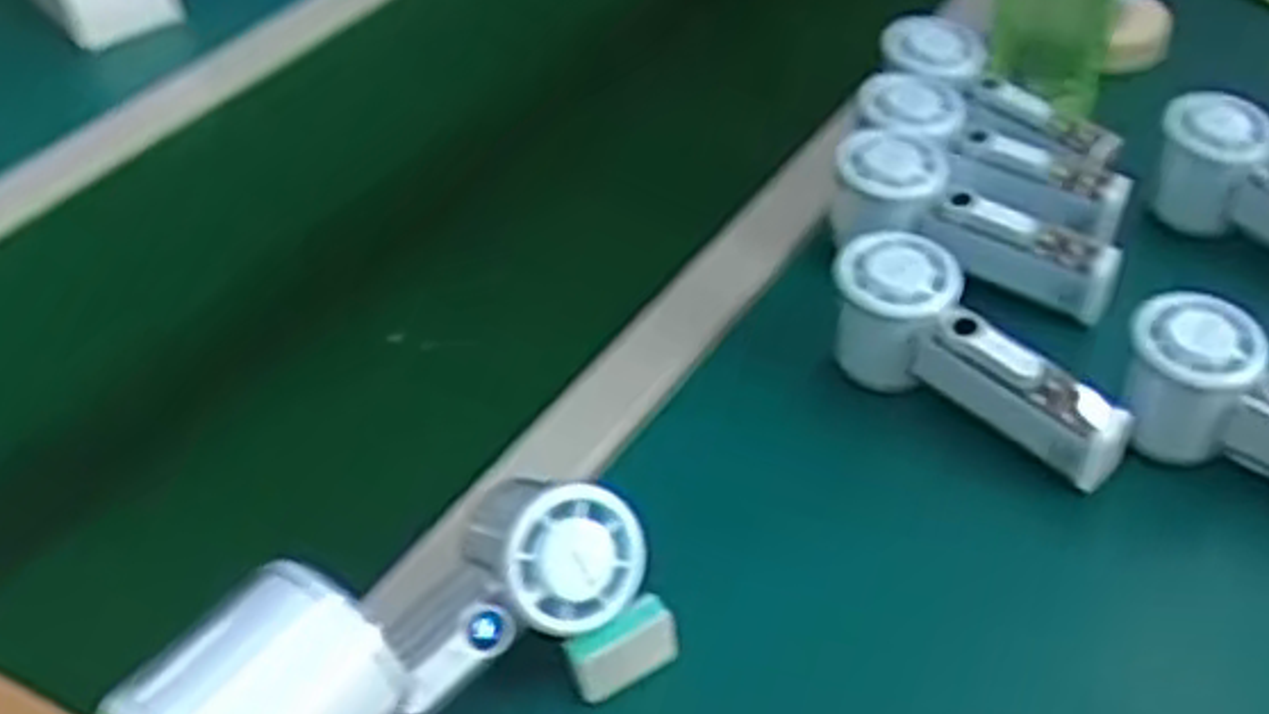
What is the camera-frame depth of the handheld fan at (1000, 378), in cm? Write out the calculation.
Edge pixels: (832, 275), (1133, 420)
True span across the view: about 15.7 cm
Span in the image = sqrt((1133 - 832)^2 + (420 - 275)^2) = 334 px
Focal length: about 1380 px
Depth = focal length * true span / span in the image = 1380 * 15.7 / 334 = 64.9 cm
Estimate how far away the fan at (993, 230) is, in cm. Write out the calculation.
Edge pixels: (833, 175), (1120, 269)
True span across the view: about 15.9 cm
Span in the image = sqrt((1120 - 833)^2 + (269 - 175)^2) = 302 px
Depth = focal length * true span / span in the image = 1380 * 15.9 / 302 = 72.7 cm
